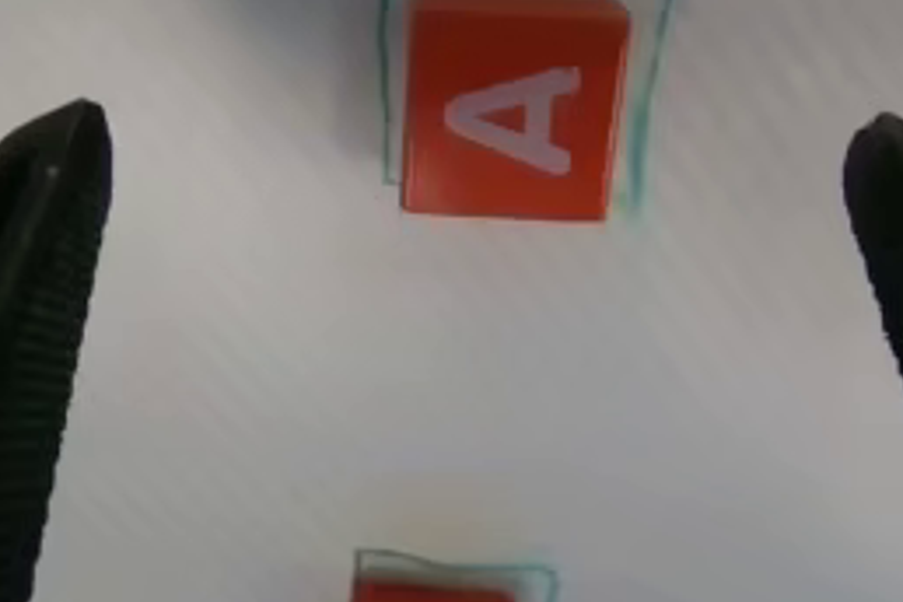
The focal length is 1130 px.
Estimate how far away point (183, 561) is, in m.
0.203
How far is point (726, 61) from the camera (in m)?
0.165
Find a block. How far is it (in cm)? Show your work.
Location: (512, 99)
Edge pixels: (408, 97), (622, 107)
Size in pixels = √((622 - 408)² + (107 - 97)²) = 214 px
Physical size ≈ 2.9 cm
Distance = focal length × physical size / size in pixels = 1130 × 2.9 / 214 = 15.3 cm
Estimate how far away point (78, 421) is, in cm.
19.2
